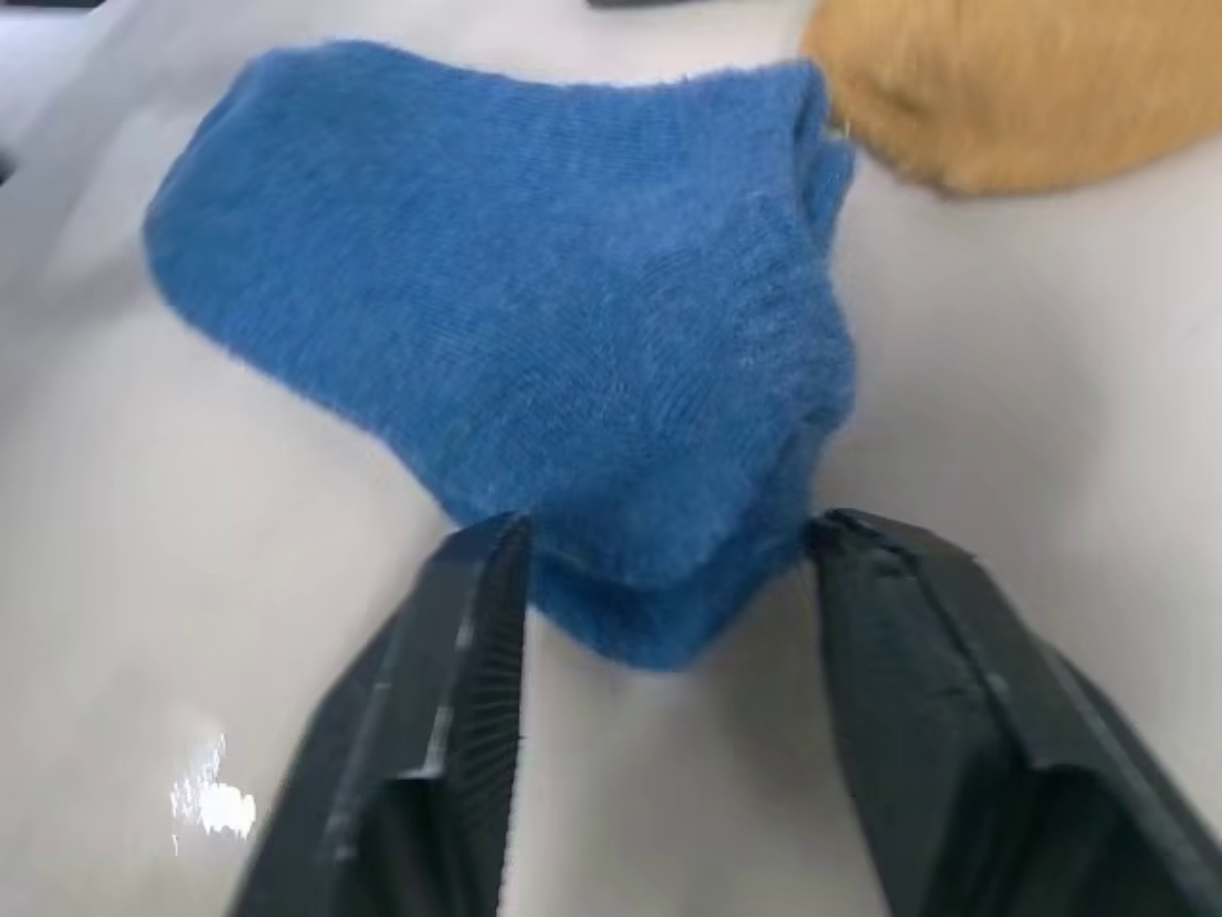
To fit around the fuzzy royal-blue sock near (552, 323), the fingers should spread 8.9 cm.
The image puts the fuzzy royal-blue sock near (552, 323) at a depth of 11.6 cm.
